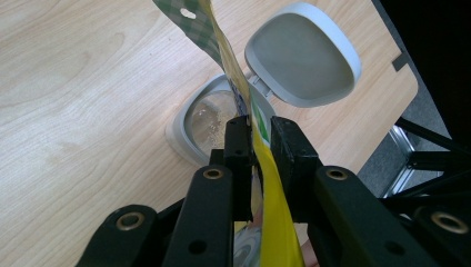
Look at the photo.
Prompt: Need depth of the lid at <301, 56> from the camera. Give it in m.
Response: 0.162

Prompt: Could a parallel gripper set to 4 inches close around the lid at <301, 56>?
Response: Yes

